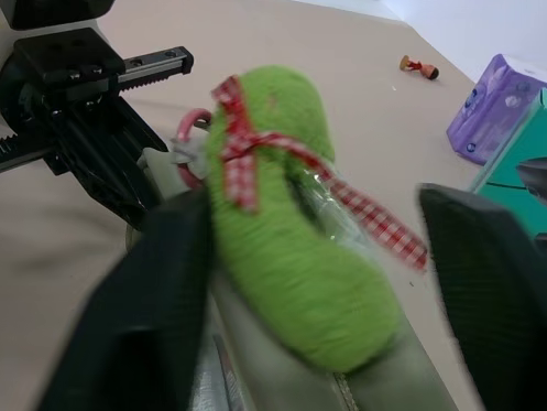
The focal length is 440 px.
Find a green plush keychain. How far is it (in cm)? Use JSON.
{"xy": [324, 300], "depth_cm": 9.1}
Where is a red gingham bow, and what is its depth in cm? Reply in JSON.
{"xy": [243, 174], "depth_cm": 10.1}
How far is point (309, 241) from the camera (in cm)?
9.7
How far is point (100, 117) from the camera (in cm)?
19.0
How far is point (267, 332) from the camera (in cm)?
9.7
